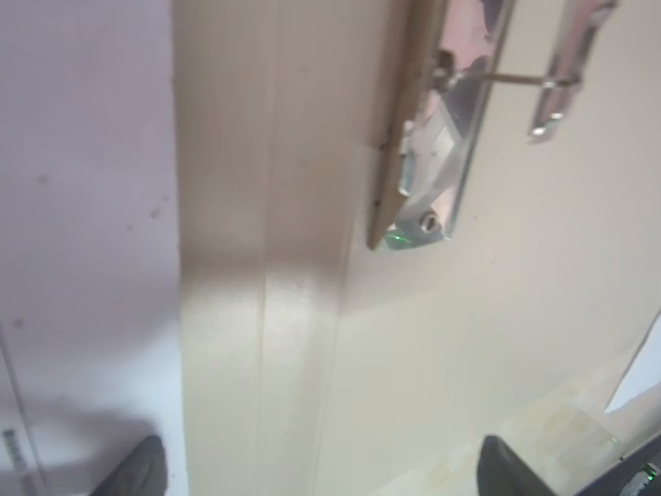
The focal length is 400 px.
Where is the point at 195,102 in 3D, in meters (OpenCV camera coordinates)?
(-0.024, -0.024, 0.069)

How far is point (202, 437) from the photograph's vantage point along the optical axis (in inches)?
4.24

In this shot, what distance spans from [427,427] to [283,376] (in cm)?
8.5

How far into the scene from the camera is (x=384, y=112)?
89 millimetres

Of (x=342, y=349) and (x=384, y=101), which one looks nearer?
(x=384, y=101)

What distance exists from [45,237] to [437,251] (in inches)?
3.76

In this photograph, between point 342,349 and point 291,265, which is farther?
point 342,349

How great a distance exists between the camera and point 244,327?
0.322 feet

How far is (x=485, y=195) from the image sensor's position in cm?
11.8

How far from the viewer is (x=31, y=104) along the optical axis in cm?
5.8

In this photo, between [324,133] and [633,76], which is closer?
[324,133]

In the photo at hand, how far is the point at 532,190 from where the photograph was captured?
0.128 m

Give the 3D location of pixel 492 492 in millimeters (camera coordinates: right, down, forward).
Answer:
(35, 49, 90)

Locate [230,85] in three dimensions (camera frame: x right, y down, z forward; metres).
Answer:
(-0.018, -0.027, 0.071)

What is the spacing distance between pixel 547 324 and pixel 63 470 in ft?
0.587

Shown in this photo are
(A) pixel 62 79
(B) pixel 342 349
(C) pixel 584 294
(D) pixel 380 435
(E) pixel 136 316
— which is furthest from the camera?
(C) pixel 584 294

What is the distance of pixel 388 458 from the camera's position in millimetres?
165

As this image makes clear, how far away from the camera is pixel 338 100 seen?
82mm

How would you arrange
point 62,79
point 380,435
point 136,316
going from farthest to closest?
point 380,435 > point 136,316 > point 62,79

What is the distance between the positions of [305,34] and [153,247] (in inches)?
1.88

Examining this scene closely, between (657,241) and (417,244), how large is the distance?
0.530ft

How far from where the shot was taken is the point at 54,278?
0.071 metres
